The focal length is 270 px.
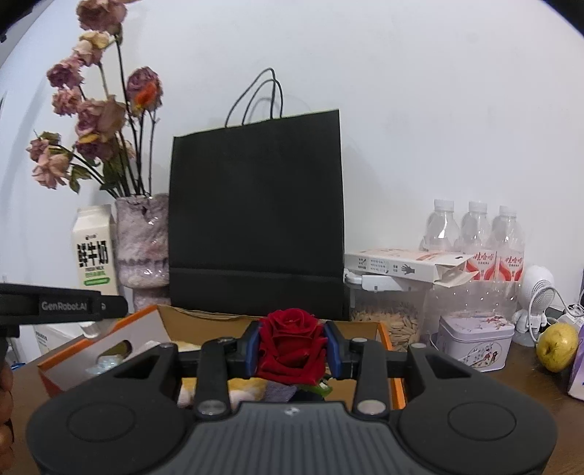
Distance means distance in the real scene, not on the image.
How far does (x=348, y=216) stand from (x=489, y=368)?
0.32 meters

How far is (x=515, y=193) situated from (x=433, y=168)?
169mm

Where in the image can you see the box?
[387,343]

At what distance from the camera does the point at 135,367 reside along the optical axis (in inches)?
2.86

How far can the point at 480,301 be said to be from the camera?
34.5cm

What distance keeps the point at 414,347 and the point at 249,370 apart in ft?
0.20

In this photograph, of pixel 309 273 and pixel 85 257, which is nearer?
pixel 309 273

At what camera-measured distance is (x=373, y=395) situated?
0.06 metres

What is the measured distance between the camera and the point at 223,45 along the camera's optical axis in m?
0.40

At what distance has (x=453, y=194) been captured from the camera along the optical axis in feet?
1.23

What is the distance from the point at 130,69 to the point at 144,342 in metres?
0.63

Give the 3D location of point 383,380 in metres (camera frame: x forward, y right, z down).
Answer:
(0.068, 0.025, 0.033)

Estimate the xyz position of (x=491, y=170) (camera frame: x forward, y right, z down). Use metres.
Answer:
(0.348, 0.334, -0.157)

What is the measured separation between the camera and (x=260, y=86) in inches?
15.88

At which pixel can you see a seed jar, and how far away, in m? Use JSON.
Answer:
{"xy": [387, 314], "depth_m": 0.335}

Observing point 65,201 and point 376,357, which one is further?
point 65,201

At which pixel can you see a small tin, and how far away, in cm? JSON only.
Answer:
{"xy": [475, 339], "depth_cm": 27.6}

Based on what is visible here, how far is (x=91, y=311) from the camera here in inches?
5.08

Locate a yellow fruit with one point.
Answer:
(557, 347)

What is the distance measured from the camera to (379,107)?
373mm
